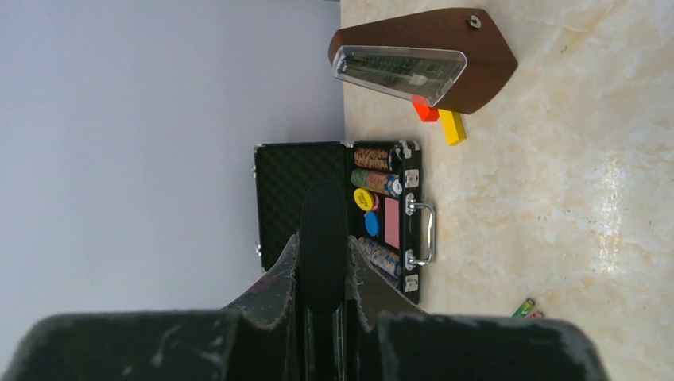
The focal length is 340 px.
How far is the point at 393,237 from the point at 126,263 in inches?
22.94

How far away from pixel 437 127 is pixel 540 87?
175 millimetres

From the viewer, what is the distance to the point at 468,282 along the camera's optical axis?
1.618 ft

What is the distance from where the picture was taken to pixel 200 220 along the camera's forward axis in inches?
31.36

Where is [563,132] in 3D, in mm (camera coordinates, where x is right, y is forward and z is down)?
(229, 346, -62)

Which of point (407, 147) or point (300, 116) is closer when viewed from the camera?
point (407, 147)

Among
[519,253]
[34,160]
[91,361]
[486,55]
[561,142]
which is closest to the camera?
[91,361]

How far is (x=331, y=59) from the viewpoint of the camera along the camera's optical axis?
37.7 centimetres

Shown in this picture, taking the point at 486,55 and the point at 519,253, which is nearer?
the point at 486,55

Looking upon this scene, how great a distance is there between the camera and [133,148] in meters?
0.73

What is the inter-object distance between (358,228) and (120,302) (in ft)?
1.82

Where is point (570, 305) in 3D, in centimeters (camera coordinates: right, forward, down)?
(24.4, 35.5, 11.8)

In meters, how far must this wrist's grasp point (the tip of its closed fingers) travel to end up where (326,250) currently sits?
0.05

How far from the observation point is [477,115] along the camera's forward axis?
0.45 metres

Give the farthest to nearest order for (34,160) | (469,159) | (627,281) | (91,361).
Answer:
1. (34,160)
2. (469,159)
3. (627,281)
4. (91,361)

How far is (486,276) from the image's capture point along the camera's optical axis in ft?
1.52

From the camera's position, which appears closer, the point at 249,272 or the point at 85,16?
the point at 85,16

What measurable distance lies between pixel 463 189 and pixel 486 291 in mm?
143

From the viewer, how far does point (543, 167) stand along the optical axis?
0.37m

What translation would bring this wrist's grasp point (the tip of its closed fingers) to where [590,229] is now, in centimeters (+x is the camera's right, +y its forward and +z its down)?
(25.0, 18.1, 1.5)

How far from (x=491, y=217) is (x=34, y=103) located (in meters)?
0.84

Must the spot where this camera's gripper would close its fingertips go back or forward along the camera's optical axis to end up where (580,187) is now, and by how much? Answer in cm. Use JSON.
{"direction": "forward", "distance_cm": 18.7}

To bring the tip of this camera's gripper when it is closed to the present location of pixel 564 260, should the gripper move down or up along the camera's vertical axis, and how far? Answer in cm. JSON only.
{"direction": "down", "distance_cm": 5.1}

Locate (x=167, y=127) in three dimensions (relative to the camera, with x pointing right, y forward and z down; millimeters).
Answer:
(-371, 747, -143)

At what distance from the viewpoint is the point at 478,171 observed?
45.7 cm

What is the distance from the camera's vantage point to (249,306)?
0.07 meters

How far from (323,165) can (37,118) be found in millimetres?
568
